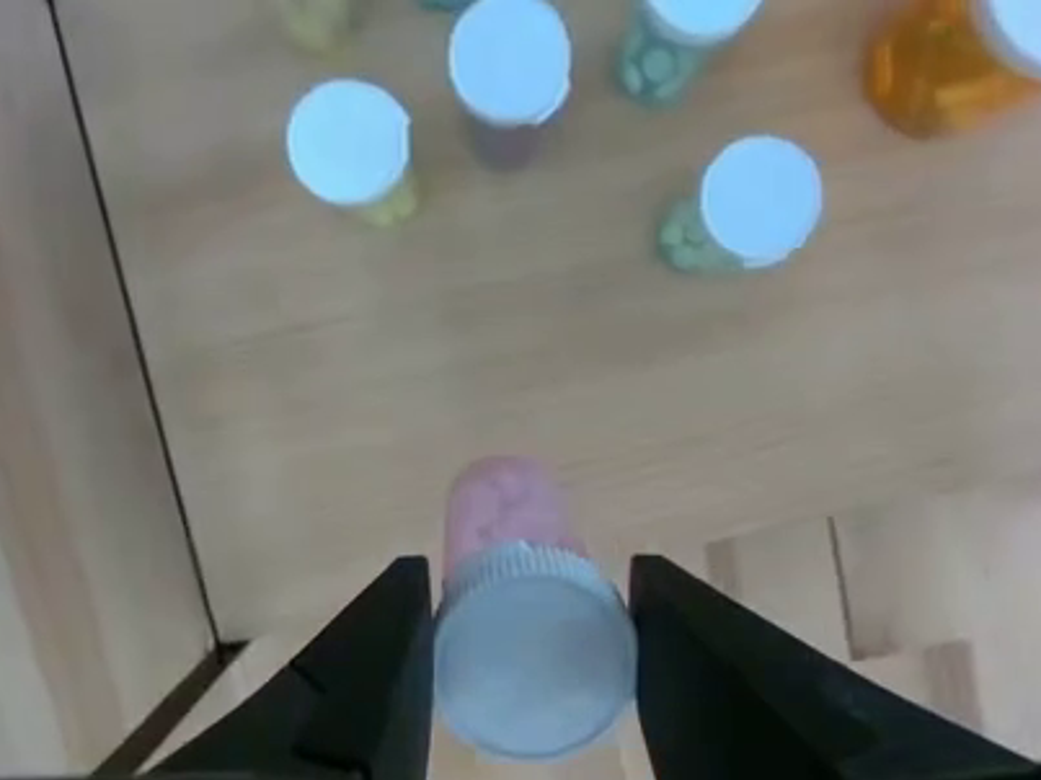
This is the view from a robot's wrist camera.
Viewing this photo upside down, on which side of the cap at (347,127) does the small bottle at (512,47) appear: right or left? Left.
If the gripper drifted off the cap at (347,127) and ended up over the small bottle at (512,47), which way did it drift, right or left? Right.
